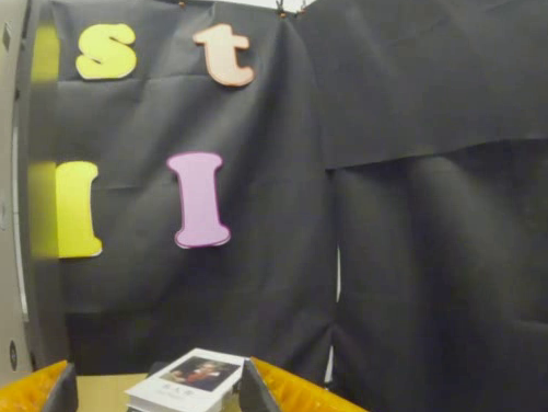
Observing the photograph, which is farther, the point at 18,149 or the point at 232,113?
the point at 232,113

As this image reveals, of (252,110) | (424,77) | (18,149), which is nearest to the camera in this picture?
(18,149)

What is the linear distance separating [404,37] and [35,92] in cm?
84.1

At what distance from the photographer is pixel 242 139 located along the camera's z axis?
96.6 centimetres

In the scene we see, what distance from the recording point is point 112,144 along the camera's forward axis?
2.802ft

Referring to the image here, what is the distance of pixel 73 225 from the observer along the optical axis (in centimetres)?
76.6

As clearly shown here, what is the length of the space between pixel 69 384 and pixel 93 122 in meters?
0.88

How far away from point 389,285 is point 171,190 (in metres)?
0.63

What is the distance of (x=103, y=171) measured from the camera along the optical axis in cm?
83.2

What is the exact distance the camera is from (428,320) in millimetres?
727

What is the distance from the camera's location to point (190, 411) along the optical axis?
1.560ft

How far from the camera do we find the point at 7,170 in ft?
1.12

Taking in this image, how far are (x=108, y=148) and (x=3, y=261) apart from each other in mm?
613

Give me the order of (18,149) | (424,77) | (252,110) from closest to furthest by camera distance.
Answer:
(18,149)
(424,77)
(252,110)

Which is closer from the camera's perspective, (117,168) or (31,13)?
(31,13)

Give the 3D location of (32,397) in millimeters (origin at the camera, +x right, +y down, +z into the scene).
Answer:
(-82, 81, 87)

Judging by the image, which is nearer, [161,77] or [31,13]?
[31,13]

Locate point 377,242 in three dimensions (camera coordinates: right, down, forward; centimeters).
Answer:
(27.2, 9.8, 87.0)

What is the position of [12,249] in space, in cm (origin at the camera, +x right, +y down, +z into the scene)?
(-32.7, 6.0, 34.9)

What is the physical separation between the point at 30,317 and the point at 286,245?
72.2cm

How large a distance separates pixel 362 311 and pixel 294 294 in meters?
0.21

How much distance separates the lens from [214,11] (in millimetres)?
1029

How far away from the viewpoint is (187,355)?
26.59 inches
